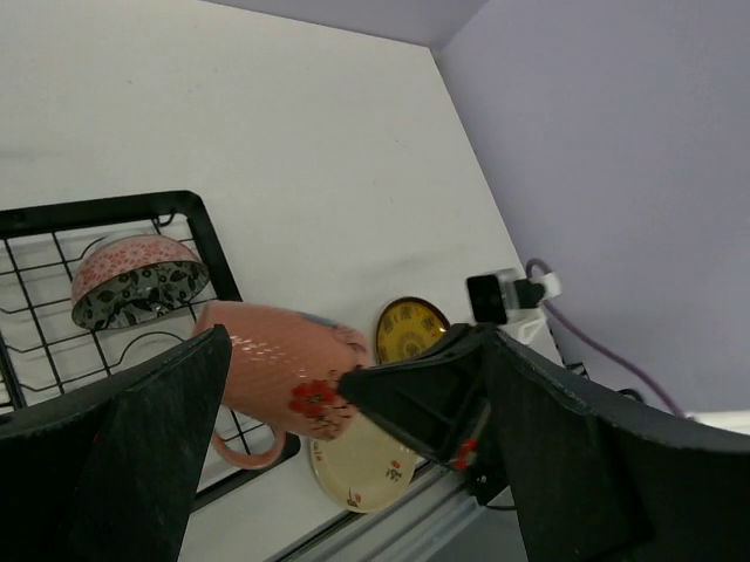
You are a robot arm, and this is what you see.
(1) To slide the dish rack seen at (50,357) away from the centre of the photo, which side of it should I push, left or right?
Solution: Right
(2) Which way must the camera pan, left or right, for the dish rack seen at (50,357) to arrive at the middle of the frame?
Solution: Left
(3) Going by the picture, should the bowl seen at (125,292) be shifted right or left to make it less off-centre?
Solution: Right
